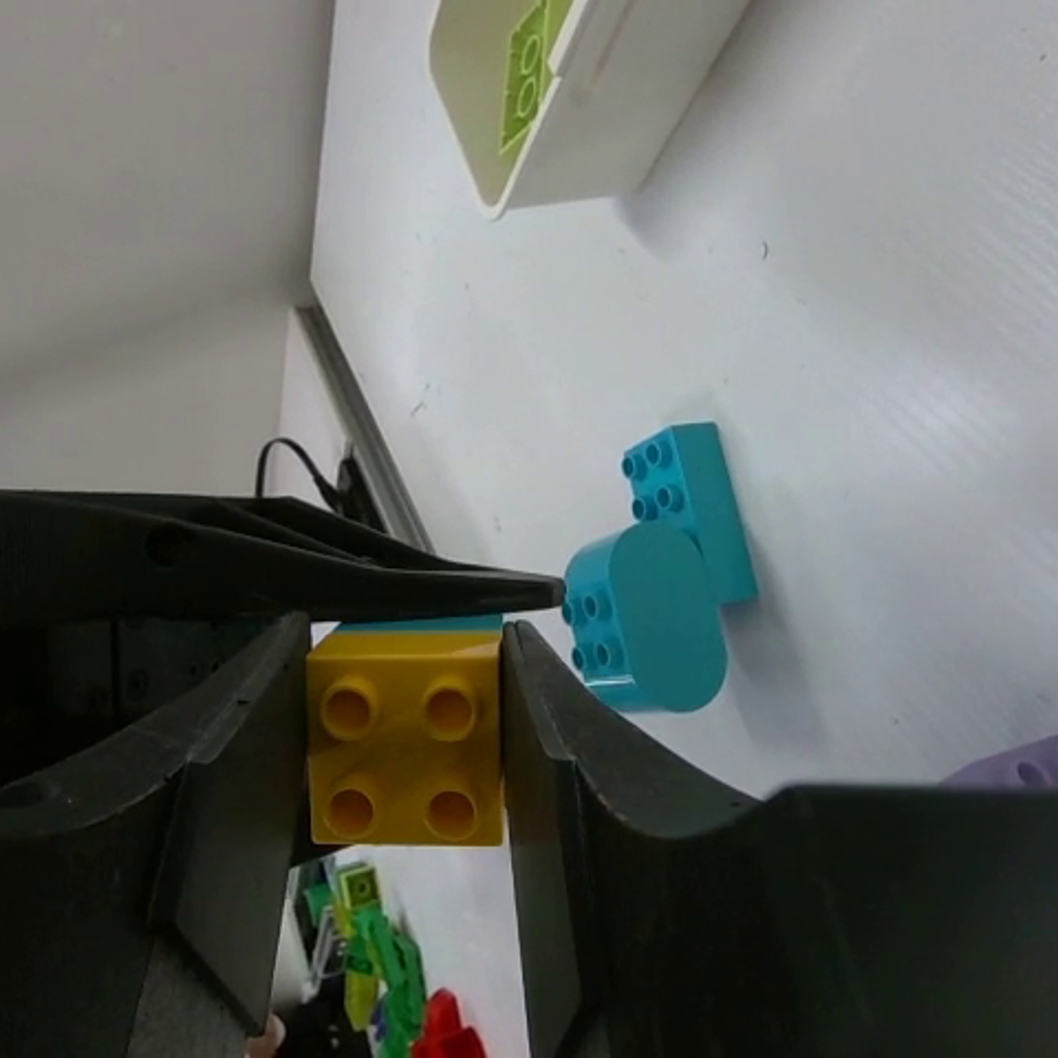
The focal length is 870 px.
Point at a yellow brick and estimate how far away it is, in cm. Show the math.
Location: (404, 704)
Opposite edges: (402, 632), (406, 844)
Size in pixels = √((406 − 402)² + (844 − 632)²) = 212 px
Physical size ≈ 3.4 cm
Distance from the camera = focal length × physical size ÷ size in pixels = 870 × 3.4 ÷ 212 = 14.0 cm
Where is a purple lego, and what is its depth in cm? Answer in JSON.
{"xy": [1054, 761], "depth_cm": 19.5}
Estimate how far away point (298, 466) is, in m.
0.873
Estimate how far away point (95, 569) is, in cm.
14.7
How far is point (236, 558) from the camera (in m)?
0.159
